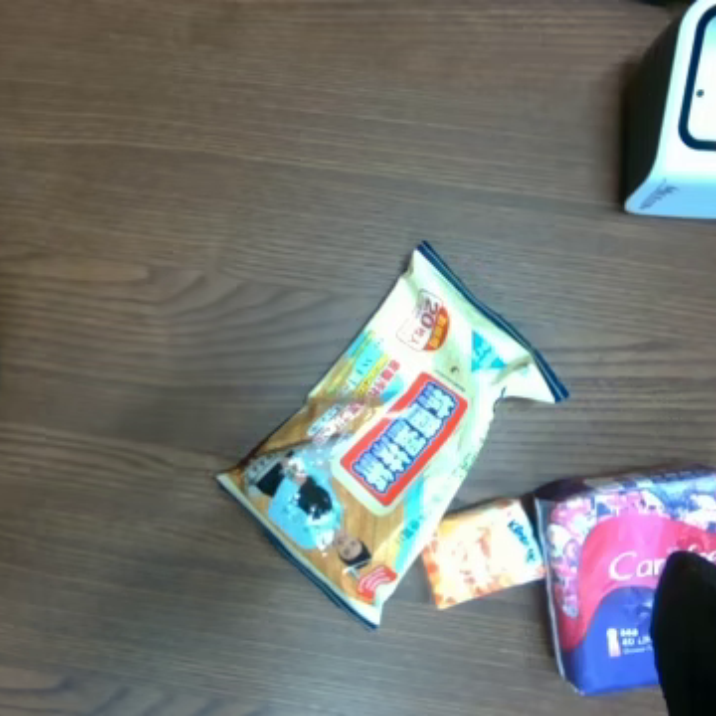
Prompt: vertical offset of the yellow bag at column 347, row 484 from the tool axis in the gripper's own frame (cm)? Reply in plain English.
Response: For the arm to point straight at the yellow bag at column 347, row 484, its up/down shift in the gripper frame is 17.8 centimetres down.

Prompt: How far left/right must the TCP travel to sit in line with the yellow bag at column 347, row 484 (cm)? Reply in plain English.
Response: Measured left/right from the fingertips, the yellow bag at column 347, row 484 sits 2.8 centimetres right.

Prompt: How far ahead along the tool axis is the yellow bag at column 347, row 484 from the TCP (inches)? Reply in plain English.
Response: Only counting the approach direction, the yellow bag at column 347, row 484 is forward of the fingertip plane by 10.3 inches.

